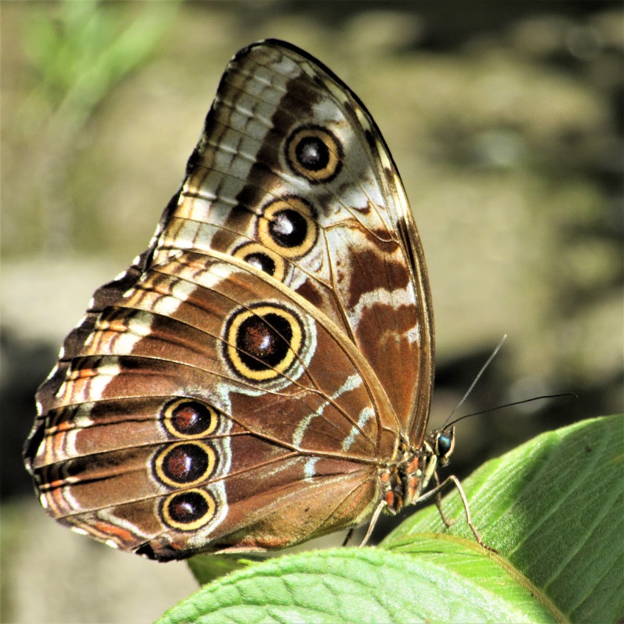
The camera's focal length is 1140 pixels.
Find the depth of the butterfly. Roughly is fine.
About 18 centimeters.

